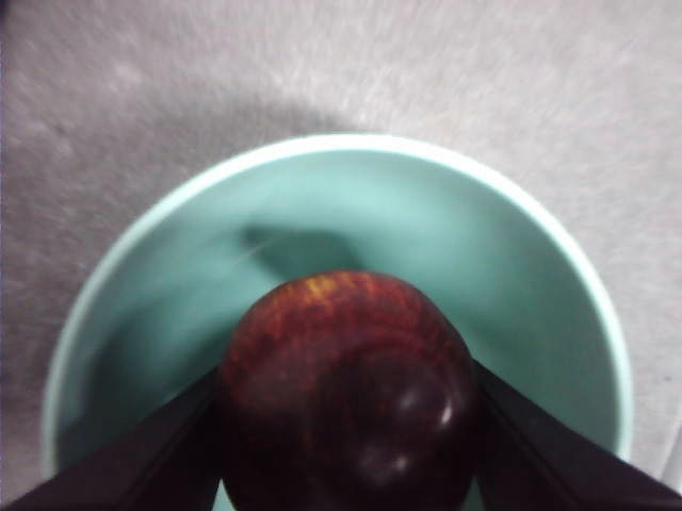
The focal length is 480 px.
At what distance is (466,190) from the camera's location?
0.109 meters

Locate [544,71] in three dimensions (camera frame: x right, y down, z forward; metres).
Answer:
(0.065, -0.062, 0.163)

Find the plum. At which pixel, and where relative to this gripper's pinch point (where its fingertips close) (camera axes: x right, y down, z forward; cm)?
(346, 389), offset (-0.1, -0.8, -4.4)

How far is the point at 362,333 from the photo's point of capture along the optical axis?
8.5cm

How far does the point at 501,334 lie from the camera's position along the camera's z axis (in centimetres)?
13.4

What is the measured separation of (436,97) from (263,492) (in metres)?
0.128

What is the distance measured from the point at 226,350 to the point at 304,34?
106 millimetres

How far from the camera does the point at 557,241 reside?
0.108 m

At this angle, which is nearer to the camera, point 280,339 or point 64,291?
point 280,339

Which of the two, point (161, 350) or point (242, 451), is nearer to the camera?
point (242, 451)

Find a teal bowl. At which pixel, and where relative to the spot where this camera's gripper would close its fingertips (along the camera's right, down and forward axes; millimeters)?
(512,277), offset (40, -24, 0)

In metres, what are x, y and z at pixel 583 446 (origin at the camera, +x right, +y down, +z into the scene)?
(0.039, 0.031, 0.080)

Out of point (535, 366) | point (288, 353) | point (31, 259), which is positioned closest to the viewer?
point (288, 353)

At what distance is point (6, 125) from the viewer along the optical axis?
14.5 cm

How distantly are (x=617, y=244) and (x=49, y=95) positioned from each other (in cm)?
18.9

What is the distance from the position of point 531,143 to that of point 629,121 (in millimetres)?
36

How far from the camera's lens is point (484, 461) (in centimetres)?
10.5

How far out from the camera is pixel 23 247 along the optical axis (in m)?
0.147

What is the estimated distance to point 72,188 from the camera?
0.148m
